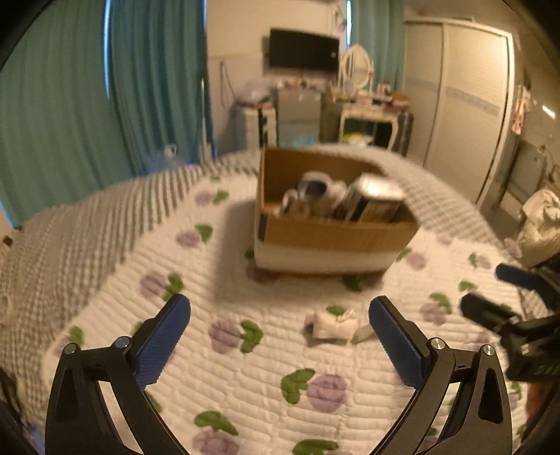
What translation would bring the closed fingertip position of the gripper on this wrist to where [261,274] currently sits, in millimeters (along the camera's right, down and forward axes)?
(-23, 21, 173)

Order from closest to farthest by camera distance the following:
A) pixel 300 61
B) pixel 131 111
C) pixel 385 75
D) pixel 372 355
pixel 372 355, pixel 131 111, pixel 300 61, pixel 385 75

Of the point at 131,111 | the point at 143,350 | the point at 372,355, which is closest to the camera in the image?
the point at 143,350

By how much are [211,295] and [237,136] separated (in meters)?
1.889

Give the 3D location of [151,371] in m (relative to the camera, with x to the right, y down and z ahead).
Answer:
(-0.050, 0.054, 0.062)

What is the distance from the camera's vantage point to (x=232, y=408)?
17.8cm

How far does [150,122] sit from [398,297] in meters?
2.237

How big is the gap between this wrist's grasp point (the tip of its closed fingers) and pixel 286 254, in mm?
128

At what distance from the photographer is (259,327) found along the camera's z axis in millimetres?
254

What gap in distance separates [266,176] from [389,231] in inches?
9.23

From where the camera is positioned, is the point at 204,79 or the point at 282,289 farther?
the point at 204,79

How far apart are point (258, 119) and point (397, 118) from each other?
1512 mm

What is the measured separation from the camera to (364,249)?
0.259 meters

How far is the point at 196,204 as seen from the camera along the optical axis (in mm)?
404

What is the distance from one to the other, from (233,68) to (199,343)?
2112 millimetres

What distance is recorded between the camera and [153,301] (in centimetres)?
25.7

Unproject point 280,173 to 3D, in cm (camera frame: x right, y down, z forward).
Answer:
(0.5, -11.2, 38.2)

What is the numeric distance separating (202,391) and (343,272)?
9.60 inches

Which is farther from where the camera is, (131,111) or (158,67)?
(131,111)

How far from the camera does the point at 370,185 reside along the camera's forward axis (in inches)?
10.68

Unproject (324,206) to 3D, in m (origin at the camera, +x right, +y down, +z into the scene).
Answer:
(0.070, -0.044, 0.317)

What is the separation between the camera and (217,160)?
54.0cm

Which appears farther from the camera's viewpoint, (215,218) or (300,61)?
(300,61)

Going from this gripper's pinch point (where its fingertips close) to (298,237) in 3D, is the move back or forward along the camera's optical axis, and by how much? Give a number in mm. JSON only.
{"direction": "forward", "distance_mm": 106}

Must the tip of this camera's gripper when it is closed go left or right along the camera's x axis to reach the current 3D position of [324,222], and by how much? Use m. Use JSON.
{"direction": "right", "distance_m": 0.049}

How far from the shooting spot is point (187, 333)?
0.244 meters

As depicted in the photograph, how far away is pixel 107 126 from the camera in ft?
3.951
